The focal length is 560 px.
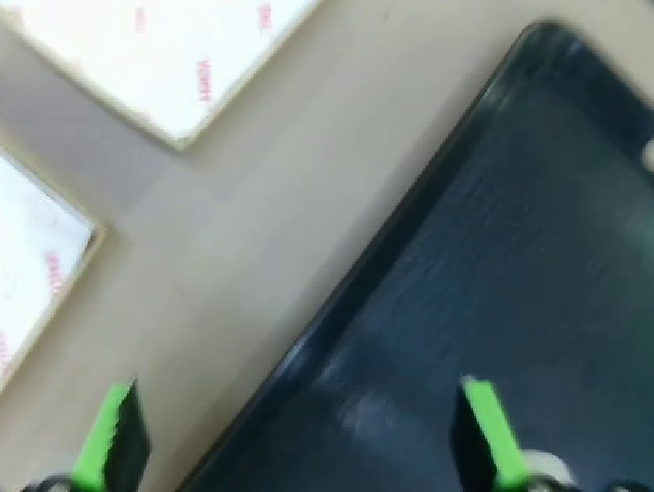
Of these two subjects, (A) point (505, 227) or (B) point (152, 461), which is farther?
(A) point (505, 227)

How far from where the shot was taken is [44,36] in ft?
0.787

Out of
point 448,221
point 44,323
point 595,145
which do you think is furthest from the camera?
point 595,145

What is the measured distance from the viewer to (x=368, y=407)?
249 mm

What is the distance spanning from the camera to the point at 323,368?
247 millimetres

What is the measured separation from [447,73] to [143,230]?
0.558 feet

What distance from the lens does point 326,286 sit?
0.838ft

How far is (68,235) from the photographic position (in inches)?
9.26

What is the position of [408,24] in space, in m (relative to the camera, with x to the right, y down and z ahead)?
(0.044, -0.115, 0.277)

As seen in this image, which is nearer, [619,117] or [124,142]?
[124,142]

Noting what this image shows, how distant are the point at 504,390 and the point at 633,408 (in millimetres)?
90

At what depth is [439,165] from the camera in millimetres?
246

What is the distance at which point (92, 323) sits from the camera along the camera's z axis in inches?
9.22

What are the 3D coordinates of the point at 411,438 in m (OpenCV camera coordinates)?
(0.040, 0.090, 0.252)

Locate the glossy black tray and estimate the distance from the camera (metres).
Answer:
(566, 259), 0.276 metres

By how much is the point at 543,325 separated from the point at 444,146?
0.343 ft

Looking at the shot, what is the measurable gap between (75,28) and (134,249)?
0.115 m

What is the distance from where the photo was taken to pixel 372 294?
0.833 ft
